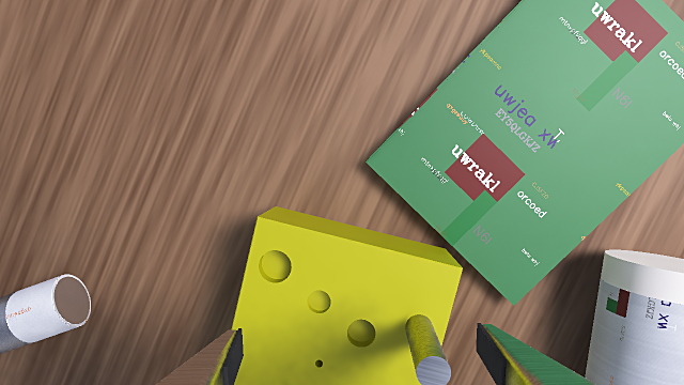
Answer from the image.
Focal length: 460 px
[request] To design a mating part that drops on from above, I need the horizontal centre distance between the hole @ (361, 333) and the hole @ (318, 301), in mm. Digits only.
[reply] 27
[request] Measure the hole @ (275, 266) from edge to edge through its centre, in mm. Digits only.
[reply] 17
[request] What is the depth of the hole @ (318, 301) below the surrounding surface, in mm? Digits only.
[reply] 4
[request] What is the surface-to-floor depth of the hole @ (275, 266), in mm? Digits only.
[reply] 7
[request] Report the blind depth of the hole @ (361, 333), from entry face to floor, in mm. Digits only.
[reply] 7
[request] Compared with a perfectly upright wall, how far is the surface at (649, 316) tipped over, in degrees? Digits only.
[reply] 48
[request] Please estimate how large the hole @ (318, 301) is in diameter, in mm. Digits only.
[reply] 12
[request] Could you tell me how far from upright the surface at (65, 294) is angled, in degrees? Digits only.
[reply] 0
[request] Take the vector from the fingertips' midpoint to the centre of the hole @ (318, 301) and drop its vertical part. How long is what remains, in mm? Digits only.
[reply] 24
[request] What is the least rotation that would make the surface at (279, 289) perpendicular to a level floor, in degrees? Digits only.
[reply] 90
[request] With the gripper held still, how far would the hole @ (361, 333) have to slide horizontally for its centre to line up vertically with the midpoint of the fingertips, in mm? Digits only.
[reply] 26
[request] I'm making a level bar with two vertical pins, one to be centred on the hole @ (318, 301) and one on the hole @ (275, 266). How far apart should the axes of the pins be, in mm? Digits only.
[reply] 29
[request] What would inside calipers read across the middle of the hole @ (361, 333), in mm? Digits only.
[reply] 15
